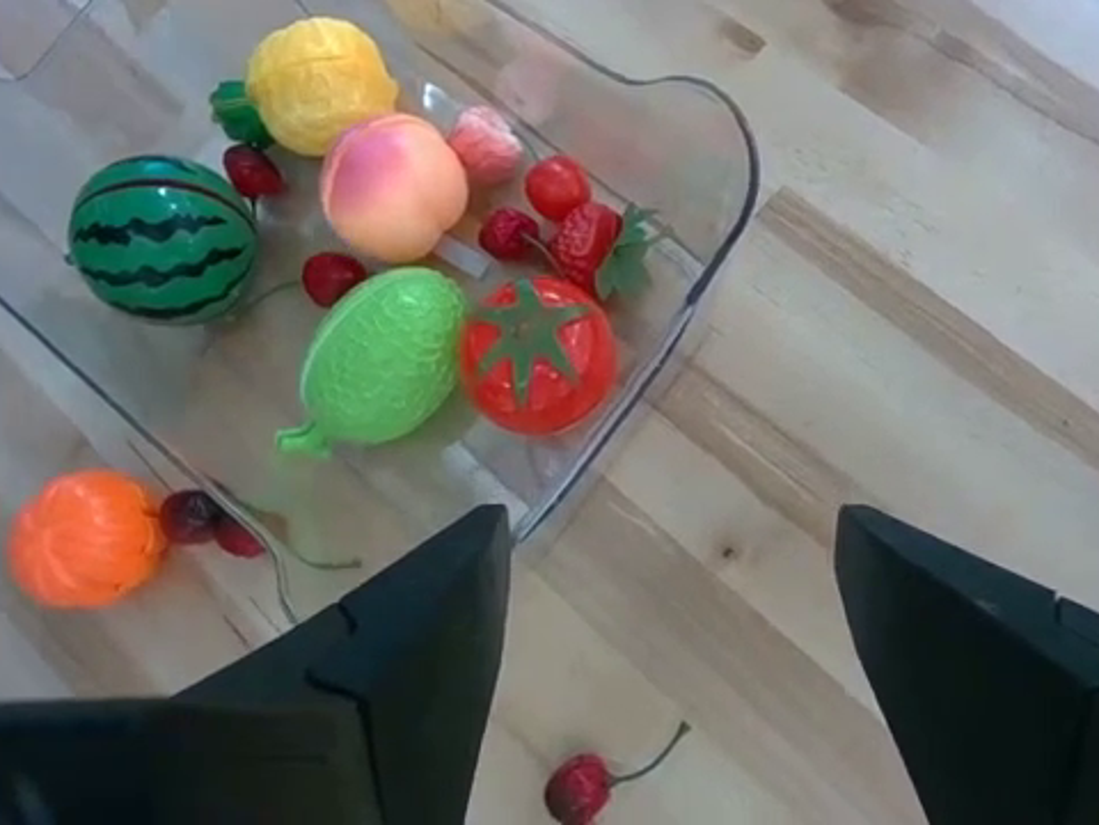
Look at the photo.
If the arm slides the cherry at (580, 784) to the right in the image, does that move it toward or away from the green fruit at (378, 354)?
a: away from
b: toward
a
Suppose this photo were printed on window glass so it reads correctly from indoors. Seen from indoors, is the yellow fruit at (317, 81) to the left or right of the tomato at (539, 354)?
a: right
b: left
b
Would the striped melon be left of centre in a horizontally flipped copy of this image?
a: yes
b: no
b
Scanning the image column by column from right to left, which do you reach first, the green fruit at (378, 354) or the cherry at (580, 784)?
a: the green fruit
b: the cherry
b
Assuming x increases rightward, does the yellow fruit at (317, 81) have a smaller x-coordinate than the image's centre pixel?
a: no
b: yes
b
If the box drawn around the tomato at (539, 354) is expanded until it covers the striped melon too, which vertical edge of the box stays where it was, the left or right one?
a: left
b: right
b
